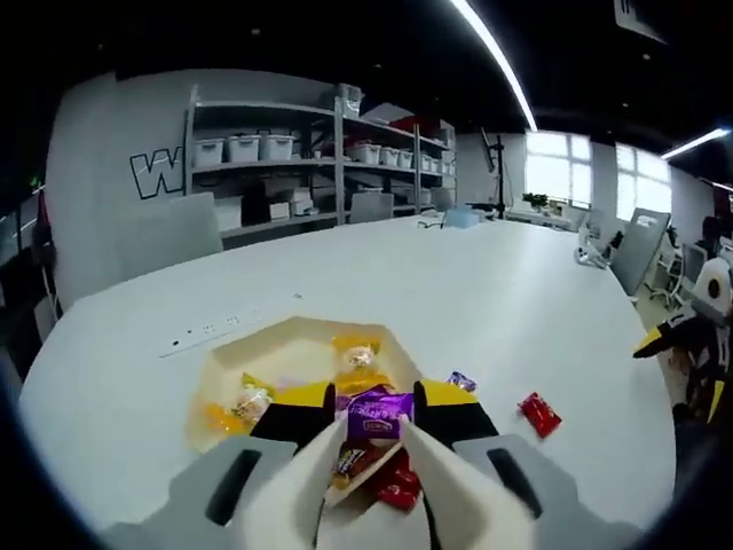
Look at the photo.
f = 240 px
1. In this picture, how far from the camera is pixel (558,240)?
906 mm.
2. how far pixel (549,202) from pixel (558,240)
2606 mm.
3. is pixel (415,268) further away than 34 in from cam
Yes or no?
No.
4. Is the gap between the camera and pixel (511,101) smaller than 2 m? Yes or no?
No.
